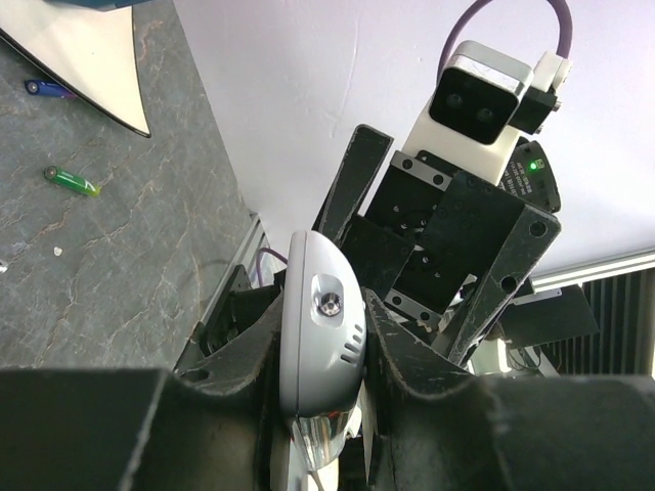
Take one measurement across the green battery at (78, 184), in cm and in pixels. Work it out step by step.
Real span ≈ 4.2 cm
Opposite edges: (45, 171), (99, 192)
Apparent span = √((99 − 45)² + (192 − 171)²) = 58 px
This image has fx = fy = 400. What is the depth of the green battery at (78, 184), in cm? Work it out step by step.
Distance = focal length × real span ÷ apparent span = 400 × 4.2 ÷ 58 = 29.0 cm
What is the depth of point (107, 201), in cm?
33.9
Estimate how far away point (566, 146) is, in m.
0.74
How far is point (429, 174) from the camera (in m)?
0.23
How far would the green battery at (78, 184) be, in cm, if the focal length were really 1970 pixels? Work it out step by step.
Distance = focal length × real span ÷ apparent span = 1970 × 4.2 ÷ 58 = 142.7 cm
